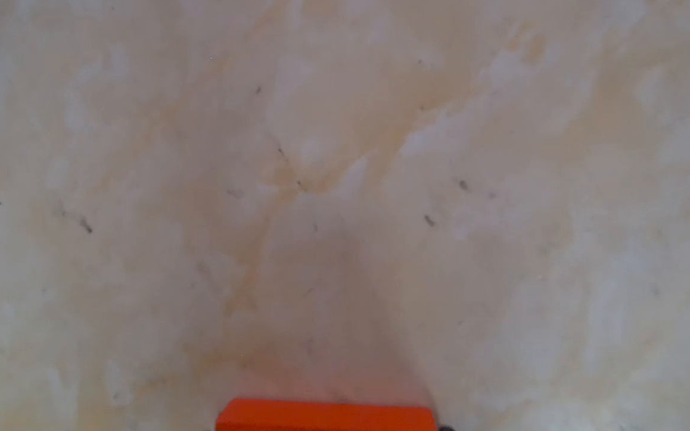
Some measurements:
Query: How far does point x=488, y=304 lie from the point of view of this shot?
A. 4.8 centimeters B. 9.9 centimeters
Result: B.
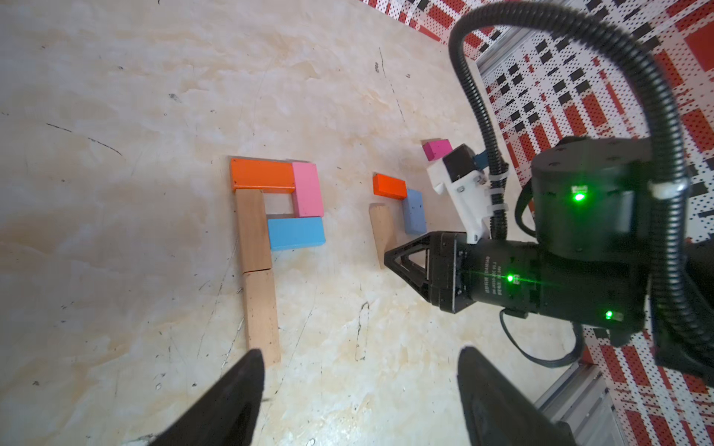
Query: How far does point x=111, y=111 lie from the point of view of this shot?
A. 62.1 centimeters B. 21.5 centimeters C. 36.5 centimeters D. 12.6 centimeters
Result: B.
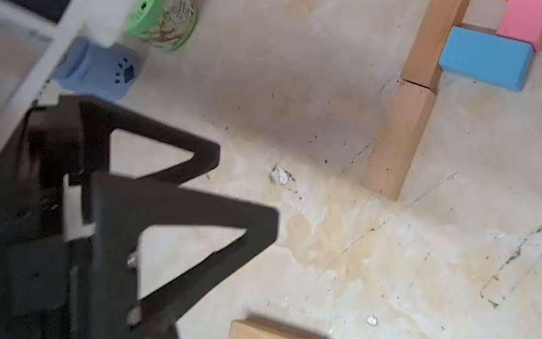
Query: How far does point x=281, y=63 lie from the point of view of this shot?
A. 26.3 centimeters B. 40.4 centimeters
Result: B.
